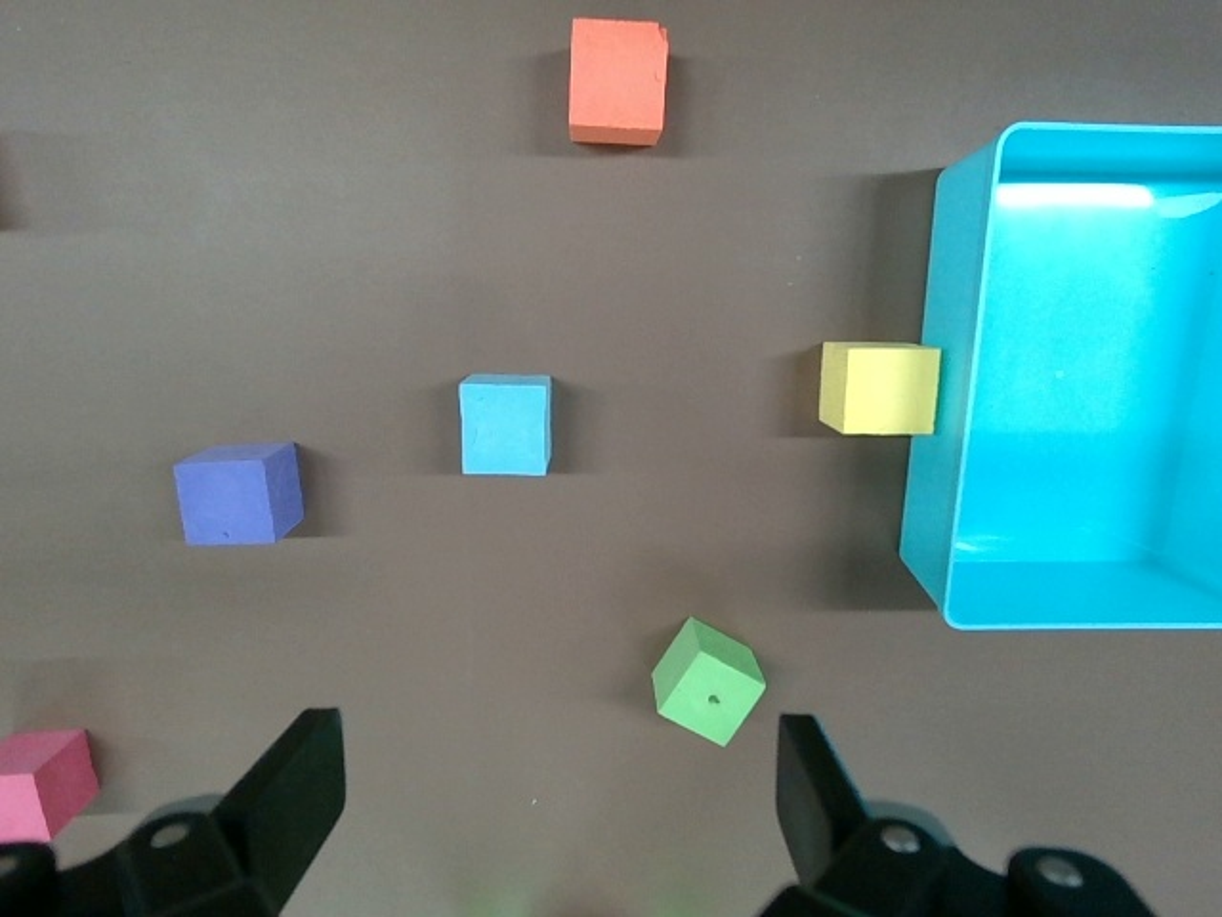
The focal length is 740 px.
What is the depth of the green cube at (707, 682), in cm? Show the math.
True size: about 7.9 cm
Opposite edges: (662, 658), (753, 707)
Apparent size = sqrt((753 - 662)^2 + (707 - 658)^2) = 103 px
Distance = focal length * true size / apparent size = 740 * 7.9 / 103 = 56.8 cm
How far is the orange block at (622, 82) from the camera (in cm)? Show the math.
True size: about 5.8 cm
Opposite edges: (572, 80), (665, 84)
Apparent size = sqrt((665 - 572)^2 + (84 - 80)^2) = 93 px
Distance = focal length * true size / apparent size = 740 * 5.8 / 93 = 46.2 cm
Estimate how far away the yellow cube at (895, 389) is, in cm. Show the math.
True size: about 7.8 cm
Opposite edges: (822, 386), (936, 392)
Apparent size = sqrt((936 - 822)^2 + (392 - 386)^2) = 114 px
Distance = focal length * true size / apparent size = 740 * 7.8 / 114 = 50.6 cm
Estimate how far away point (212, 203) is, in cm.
52.0
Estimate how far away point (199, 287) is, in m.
0.533
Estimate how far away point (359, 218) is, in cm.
52.6
